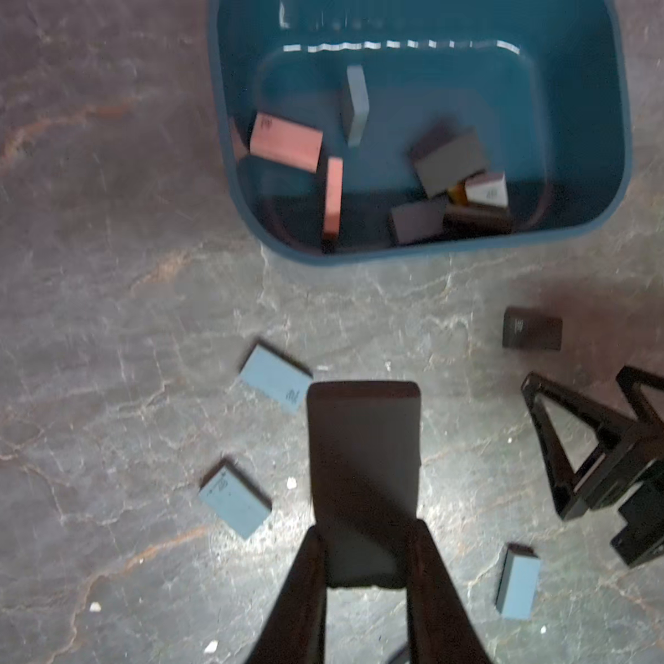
(1) If you stuck a marker halfway between the pink eraser at (286, 141) and the dark eraser at (530, 328), which side of the marker would the pink eraser at (286, 141) be on, right or left?
Solution: Left.
(2) Which way, right or left in the camera's view, would the dark eraser at (530, 328) move if kicked on the side turned away from the pink eraser at (286, 141)?
Solution: Left.
